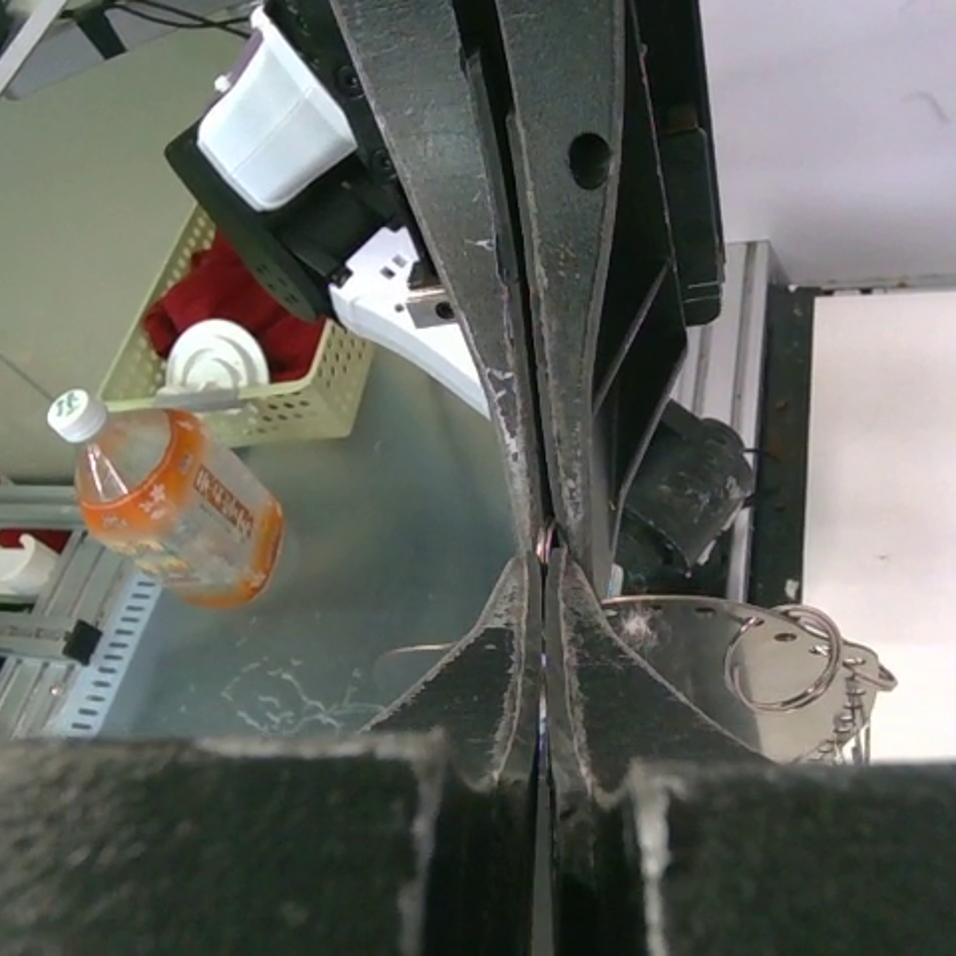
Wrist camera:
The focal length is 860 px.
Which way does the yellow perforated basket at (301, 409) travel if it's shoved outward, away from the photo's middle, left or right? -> left
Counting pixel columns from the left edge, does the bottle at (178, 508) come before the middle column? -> yes
